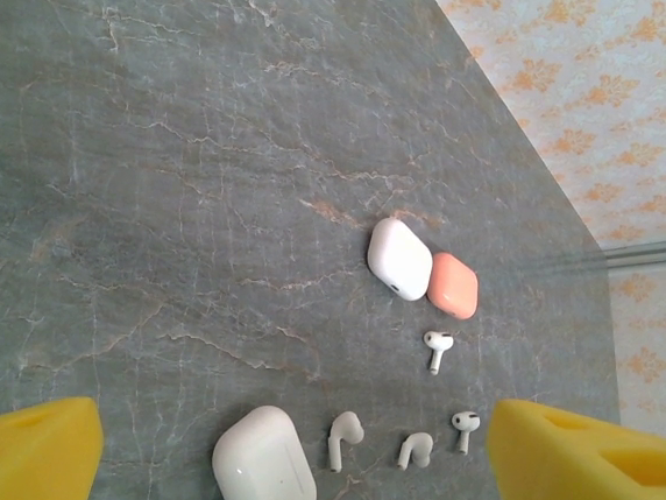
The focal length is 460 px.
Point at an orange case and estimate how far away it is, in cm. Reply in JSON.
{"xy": [454, 284], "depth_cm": 35.6}
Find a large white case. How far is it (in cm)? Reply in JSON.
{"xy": [264, 471], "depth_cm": 20.4}
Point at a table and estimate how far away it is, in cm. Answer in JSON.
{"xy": [154, 203], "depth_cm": 20.9}
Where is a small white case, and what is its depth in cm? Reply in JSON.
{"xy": [398, 259], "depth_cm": 30.7}
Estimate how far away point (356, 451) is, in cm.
27.7
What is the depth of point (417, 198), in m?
0.378
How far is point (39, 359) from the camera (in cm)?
16.6
